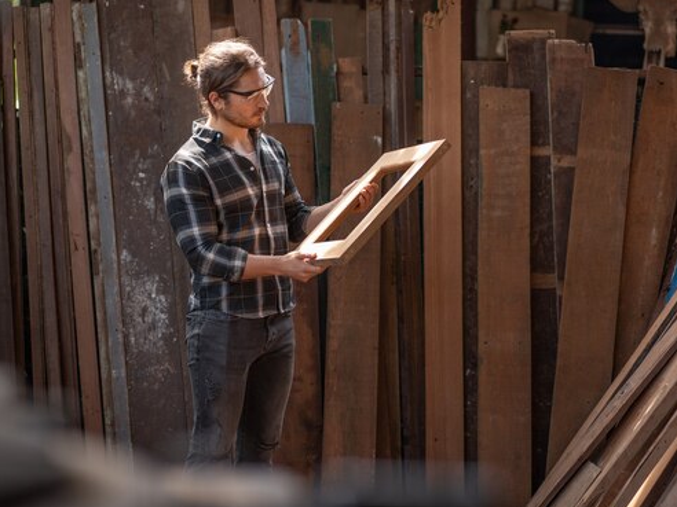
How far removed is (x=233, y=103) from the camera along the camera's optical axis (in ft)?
13.6

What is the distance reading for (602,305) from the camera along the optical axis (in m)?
5.11

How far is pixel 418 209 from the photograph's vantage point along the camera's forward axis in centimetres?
540

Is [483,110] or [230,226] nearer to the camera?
[230,226]

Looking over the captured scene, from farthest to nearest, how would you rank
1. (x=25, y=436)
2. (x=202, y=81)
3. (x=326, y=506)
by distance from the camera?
1. (x=202, y=81)
2. (x=326, y=506)
3. (x=25, y=436)

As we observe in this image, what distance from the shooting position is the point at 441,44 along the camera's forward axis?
17.1 feet

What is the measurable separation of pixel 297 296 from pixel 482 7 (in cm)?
468

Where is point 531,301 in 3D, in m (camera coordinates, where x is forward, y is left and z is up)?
(5.28, -0.76, -0.19)

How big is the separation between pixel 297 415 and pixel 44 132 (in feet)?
5.11

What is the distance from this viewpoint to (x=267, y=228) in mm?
4265

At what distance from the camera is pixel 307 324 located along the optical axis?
17.5 ft

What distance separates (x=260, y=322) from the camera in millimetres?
4213

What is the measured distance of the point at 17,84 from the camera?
559 centimetres

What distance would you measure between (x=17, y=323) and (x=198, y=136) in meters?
1.92

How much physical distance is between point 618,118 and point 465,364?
1131mm

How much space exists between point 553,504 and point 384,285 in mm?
1232

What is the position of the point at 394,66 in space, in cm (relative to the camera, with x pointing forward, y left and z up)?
(527, -22, 73)

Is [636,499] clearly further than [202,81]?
No

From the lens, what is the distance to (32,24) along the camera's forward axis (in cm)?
548

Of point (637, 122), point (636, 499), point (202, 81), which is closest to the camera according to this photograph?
point (636, 499)

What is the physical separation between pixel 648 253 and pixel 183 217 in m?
1.94

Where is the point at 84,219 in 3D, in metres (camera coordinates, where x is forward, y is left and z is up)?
(5.44, 1.02, 0.14)

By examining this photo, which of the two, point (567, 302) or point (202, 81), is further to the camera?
point (567, 302)
